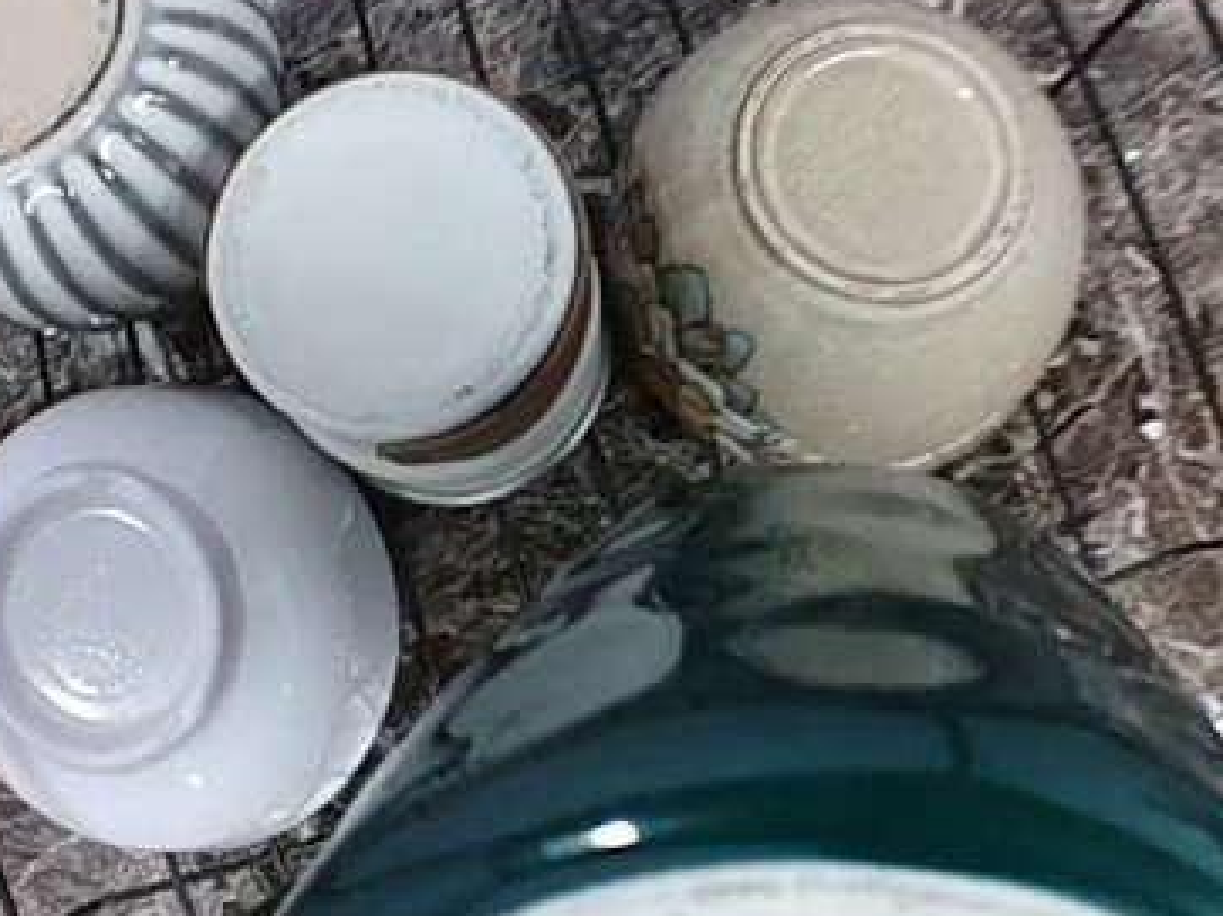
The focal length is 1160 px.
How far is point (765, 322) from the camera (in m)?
0.221
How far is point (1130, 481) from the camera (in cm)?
30.6
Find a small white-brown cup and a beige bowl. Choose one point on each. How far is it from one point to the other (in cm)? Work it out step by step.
Small white-brown cup: pixel (403, 282), depth ~ 18.4 cm
Beige bowl: pixel (853, 224), depth ~ 21.9 cm
Difference across the image ~ 7.6 cm
Depth difference = 21.9 - 18.4 = 3.5 cm
Distance = sqrt(difference across the image**2 + depth difference**2) = sqrt(7.6**2 + 3.5**2) = 8.4 cm
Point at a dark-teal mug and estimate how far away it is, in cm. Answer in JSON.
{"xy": [819, 806], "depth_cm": 5.8}
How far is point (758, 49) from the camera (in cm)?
22.8
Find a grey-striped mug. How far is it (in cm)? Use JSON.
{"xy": [59, 96], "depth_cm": 18.6}
